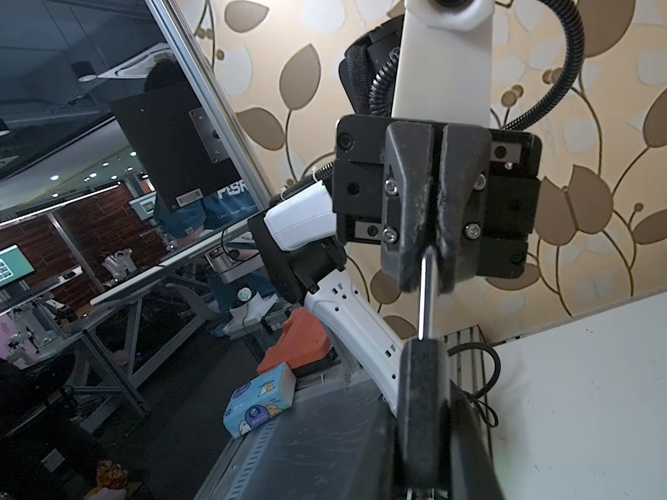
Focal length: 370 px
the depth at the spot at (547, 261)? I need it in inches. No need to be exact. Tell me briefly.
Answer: From where the picture was taken, the spot at (547, 261) is about 27 in away.
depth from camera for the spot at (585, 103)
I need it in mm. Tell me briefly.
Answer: The camera is separated from the spot at (585, 103) by 555 mm.
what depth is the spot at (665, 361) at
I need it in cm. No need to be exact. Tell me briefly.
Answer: The spot at (665, 361) is at a depth of 47 cm.
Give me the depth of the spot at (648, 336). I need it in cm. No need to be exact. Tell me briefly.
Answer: The spot at (648, 336) lies at roughly 52 cm from the camera.
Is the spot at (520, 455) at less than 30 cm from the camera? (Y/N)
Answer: N.
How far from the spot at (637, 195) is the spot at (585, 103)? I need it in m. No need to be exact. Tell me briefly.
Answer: The real-world distance between the spot at (585, 103) and the spot at (637, 195) is approximately 0.19 m.
